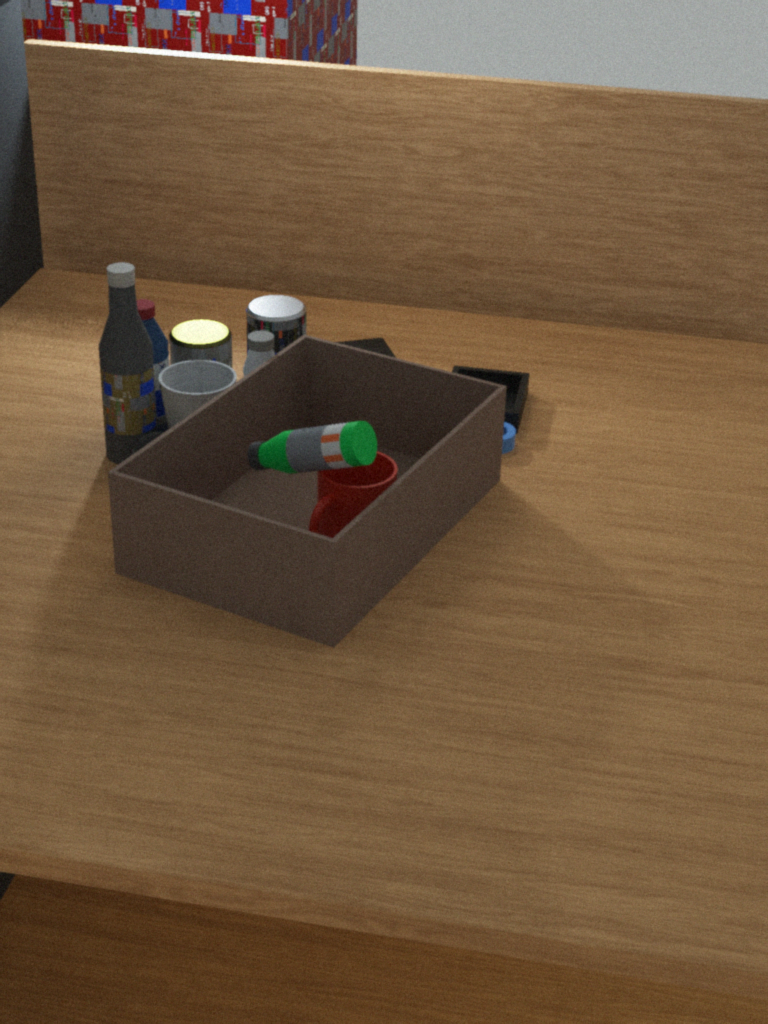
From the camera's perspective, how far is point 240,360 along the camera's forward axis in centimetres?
214.1

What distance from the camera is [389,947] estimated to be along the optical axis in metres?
2.478

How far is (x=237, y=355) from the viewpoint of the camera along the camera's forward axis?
2.153m

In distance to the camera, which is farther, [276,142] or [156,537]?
[276,142]

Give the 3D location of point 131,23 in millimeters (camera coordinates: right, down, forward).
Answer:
(-445, -862, 2913)

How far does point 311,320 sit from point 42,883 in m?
1.000

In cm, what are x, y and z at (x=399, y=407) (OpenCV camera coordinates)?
(1.8, -12.0, 190.3)

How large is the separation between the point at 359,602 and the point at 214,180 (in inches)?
36.19

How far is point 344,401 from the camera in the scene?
193.8 centimetres

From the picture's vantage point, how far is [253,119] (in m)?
2.268

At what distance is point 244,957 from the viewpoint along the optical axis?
2.454m

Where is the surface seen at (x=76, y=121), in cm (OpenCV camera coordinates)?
(-43.2, -54.9, 232.2)

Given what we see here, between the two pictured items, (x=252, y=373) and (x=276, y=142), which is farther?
(x=276, y=142)

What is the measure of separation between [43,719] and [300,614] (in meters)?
0.266

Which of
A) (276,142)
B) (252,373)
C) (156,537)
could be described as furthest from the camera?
(276,142)

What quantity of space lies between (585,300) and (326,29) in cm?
112.3

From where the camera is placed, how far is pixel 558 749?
147.3 cm

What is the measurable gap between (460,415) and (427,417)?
1.72 inches

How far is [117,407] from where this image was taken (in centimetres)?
185.8

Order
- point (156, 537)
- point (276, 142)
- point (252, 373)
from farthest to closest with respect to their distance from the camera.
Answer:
point (276, 142), point (252, 373), point (156, 537)

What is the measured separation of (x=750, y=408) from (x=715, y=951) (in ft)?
3.080

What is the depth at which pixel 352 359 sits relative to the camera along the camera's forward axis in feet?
6.249
